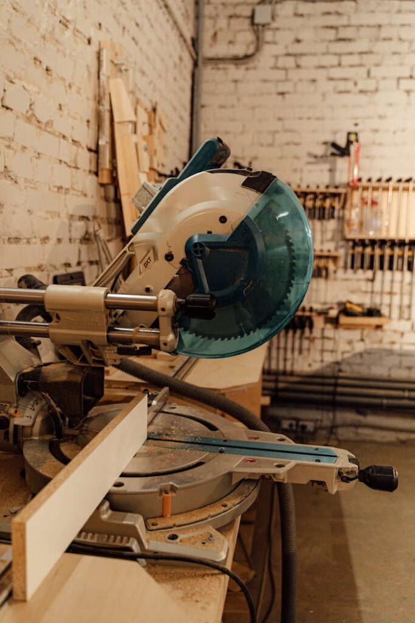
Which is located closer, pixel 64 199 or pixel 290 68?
pixel 64 199

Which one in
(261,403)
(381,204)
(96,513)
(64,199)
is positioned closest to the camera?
(96,513)

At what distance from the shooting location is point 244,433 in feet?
4.28

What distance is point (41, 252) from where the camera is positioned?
1911mm

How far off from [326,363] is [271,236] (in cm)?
329

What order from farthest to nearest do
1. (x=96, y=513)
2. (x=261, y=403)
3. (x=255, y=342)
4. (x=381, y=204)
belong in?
(x=381, y=204)
(x=261, y=403)
(x=255, y=342)
(x=96, y=513)

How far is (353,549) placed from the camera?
268 cm

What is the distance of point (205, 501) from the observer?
1041 mm

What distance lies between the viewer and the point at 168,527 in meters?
0.97

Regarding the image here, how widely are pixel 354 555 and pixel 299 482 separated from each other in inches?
71.9

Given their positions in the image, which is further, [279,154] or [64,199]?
[279,154]

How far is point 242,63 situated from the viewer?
13.7 ft

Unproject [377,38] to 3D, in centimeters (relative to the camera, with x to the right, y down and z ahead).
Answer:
(129, -207, 401)

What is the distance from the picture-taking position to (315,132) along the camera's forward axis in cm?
414

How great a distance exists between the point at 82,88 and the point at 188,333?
54.5 inches

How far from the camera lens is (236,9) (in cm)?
413

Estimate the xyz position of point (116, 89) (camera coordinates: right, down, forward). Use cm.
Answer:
(-40, -97, 230)

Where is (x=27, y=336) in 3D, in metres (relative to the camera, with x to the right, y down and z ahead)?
(-0.42, 0.06, 1.24)

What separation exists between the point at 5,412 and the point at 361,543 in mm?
2226

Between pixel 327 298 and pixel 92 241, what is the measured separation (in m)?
2.40

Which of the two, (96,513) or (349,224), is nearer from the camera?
(96,513)

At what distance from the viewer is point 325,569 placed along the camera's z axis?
251 cm

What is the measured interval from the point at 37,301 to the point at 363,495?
277 centimetres
